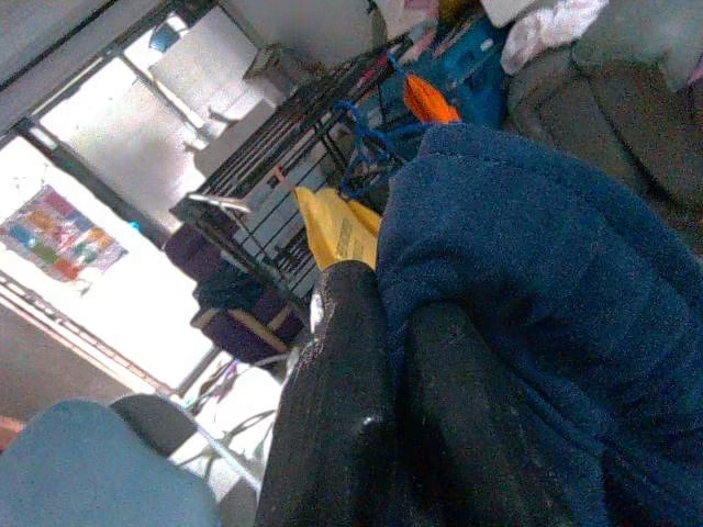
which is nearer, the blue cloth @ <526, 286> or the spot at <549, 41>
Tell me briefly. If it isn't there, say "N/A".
The blue cloth @ <526, 286> sits closer.

